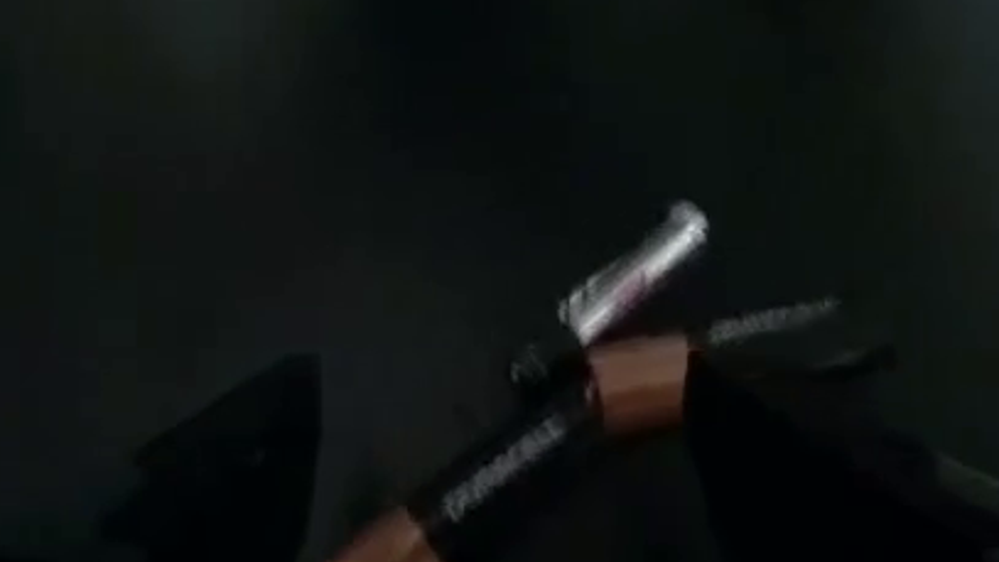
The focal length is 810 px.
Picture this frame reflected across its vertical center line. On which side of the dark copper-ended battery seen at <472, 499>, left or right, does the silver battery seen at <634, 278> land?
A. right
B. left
B.
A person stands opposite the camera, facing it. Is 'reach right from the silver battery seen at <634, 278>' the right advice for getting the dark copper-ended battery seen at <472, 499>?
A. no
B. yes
B.
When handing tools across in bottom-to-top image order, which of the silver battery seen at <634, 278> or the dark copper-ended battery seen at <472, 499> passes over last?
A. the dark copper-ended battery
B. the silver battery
B.
